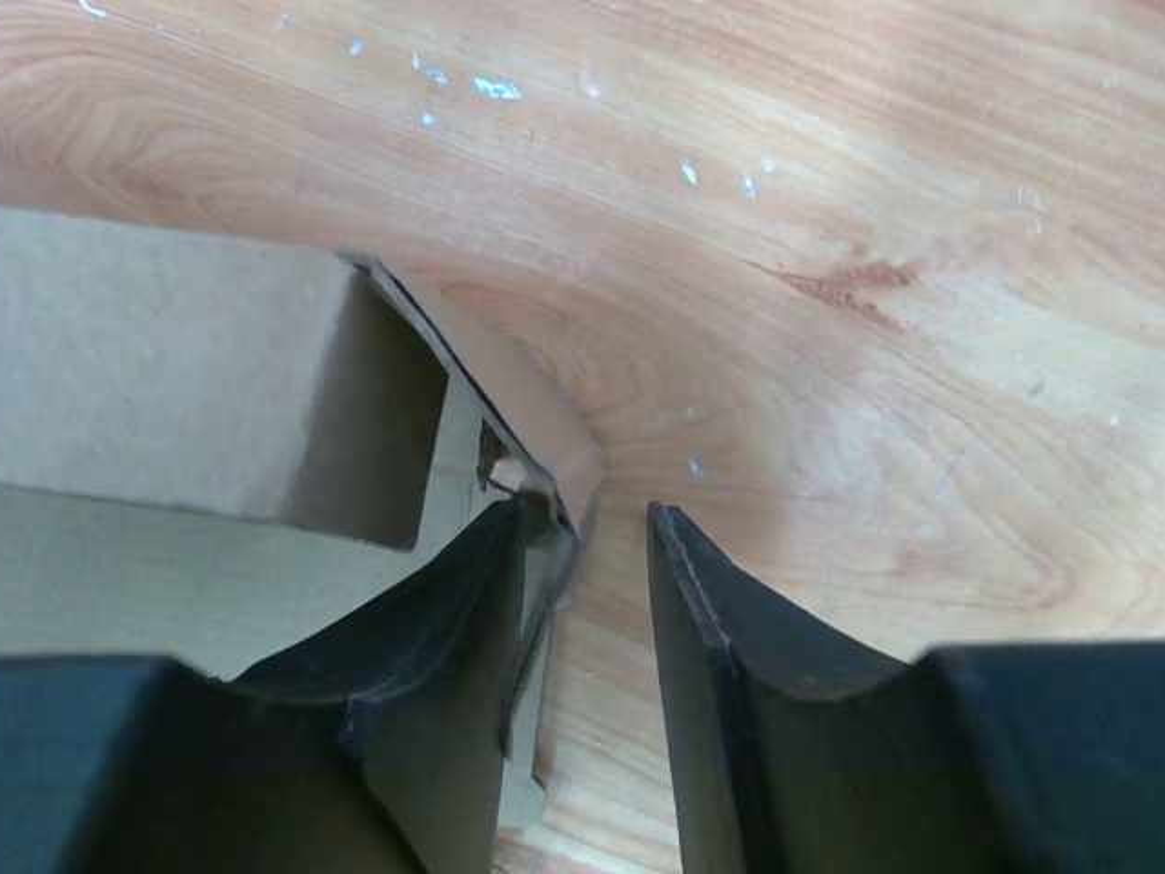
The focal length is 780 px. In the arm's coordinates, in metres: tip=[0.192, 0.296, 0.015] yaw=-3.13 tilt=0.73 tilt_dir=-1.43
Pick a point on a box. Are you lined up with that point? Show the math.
Box: pixel (173, 428)
Spot straight below the gripper: (561, 527)
Error right in the picture ≈ -0.024 m
Error up in the picture ≈ 0.029 m
Picture right, in the arm's axes = (cos(yaw), sin(yaw)) = (cos(-3.13), sin(-3.13)) = (-1.000, -0.012)
Picture up, in the arm's axes = (-sin(yaw), cos(yaw)) = (0.012, -1.000)
Move = error right · picture right + error up · picture up = -0.024 · (-1.000, -0.012) + 0.029 · (0.012, -1.000) = (0.024, -0.029) m
New position = tip + move = (0.192, 0.296) + (0.024, -0.029) = (0.216, 0.267) m
Length of the move = √(0.024² + (-0.029)²) = 0.038 m
Lined up (within 0.02 m)? 0.038 ≥ 0.02, so no
